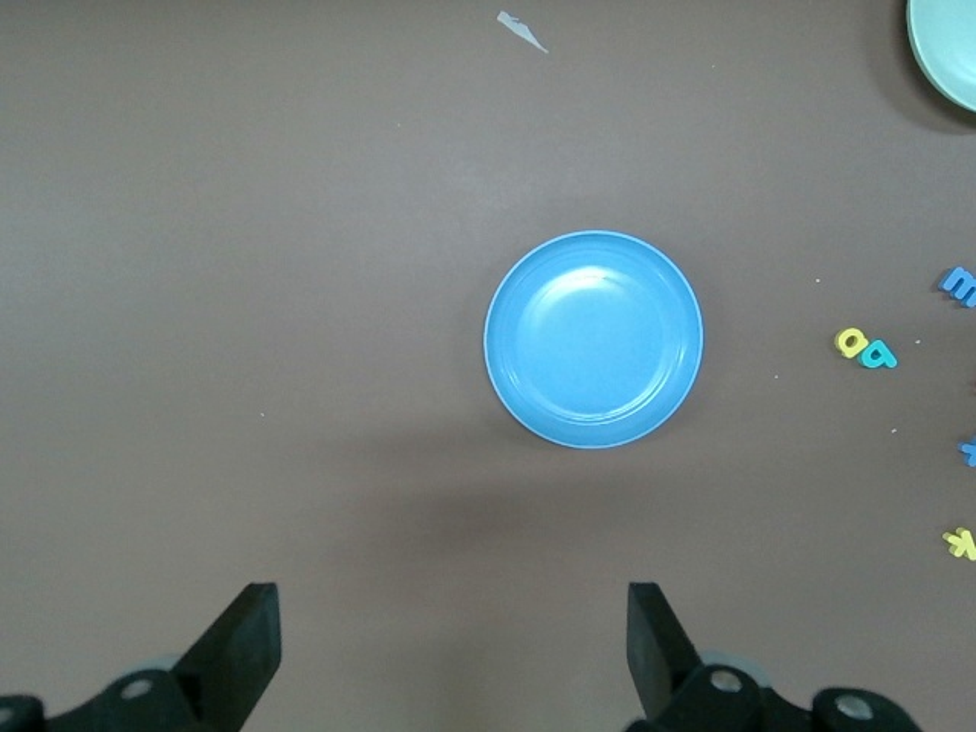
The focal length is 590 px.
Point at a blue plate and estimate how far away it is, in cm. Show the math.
Location: (595, 336)
Edge pixels: (485, 339), (702, 339)
Span in pixels = 702 − 485 = 217 px
Actual span ≈ 19.5 cm
Depth = focal length × actual span / span in pixels = 590 × 19.5 / 217 = 53.0 cm
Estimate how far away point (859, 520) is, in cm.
57.4
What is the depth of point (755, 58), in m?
0.521
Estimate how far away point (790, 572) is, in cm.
58.3
